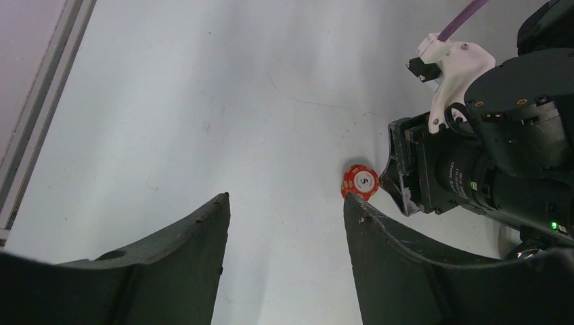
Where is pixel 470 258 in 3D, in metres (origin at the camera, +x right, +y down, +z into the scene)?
(0.041, 0.022, 0.065)

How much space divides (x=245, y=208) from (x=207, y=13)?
0.259 m

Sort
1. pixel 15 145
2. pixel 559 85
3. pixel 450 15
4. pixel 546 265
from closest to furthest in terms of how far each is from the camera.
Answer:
pixel 546 265 → pixel 559 85 → pixel 15 145 → pixel 450 15

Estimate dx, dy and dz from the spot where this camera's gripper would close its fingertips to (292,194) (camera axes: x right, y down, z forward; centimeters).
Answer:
(0.5, 2.0, 21.1)

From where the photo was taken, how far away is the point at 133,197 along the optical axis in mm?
331

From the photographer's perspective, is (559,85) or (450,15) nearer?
(559,85)

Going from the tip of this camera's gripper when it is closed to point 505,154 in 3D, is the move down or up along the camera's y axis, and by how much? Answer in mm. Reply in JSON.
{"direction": "up", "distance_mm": 24}

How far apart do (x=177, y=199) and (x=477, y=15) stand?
0.517 meters

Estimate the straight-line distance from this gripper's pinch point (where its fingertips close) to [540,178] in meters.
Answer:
0.160

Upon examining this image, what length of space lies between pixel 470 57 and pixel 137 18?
14.86 inches

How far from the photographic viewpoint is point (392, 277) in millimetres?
78

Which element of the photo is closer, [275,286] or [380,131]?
[275,286]

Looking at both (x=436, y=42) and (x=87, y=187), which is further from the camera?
(x=87, y=187)

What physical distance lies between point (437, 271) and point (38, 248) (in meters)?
0.396

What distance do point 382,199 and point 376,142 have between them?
0.248 ft

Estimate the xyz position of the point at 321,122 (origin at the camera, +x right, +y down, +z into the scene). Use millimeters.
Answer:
(43, -52, 381)

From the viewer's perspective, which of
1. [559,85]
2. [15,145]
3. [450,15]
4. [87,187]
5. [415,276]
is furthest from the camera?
[450,15]

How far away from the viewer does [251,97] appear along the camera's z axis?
1.220 ft

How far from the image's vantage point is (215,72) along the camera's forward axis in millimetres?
370

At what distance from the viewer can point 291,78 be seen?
38.5 centimetres

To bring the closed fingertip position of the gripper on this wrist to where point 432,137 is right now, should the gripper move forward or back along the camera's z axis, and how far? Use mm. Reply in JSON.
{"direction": "forward", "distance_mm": 105}

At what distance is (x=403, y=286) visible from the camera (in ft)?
0.232

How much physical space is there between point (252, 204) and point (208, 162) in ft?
0.238

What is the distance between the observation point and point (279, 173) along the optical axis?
36.2 cm

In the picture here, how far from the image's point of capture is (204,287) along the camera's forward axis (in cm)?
10.2

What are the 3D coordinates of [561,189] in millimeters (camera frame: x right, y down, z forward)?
(160, 16, 169)

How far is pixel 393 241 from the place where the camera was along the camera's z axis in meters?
0.084
